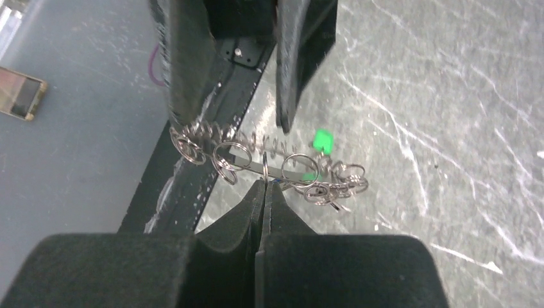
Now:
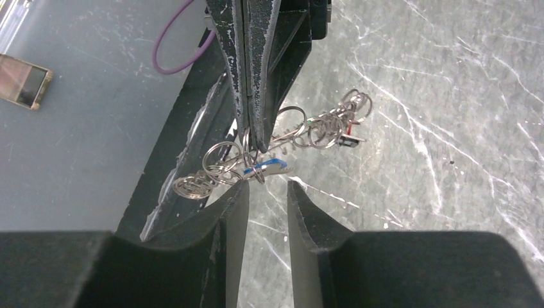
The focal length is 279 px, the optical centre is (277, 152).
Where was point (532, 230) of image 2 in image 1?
[510, 228]
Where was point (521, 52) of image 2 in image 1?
[496, 63]
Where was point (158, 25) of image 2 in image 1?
[153, 37]
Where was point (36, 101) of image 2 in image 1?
[30, 112]
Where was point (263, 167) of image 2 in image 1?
moved
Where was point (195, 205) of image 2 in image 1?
[193, 213]
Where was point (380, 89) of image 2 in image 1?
[368, 98]
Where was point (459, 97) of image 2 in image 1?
[441, 105]
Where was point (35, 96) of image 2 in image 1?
[29, 107]
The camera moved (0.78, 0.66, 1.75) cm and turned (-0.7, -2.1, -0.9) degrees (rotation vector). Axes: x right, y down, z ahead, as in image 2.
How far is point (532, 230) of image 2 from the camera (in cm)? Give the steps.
In image 1: (510, 228)
Lens distortion: small
Corrected for the turn = (510, 228) rotated by (0.7, 2.1, 0.9) degrees = (526, 231)
Disparity in x = 526 - 532 = -6 px, too small to triangulate
Estimated depth ≈ 36.0 cm
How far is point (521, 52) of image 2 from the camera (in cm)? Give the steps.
In image 1: (496, 63)
Lens distortion: small
Corrected for the turn = (496, 63) rotated by (0.7, 2.1, 0.9) degrees = (515, 60)
Disparity in y = 60 - 52 = 8 px, too small to triangulate
Estimated depth ≈ 39.4 cm
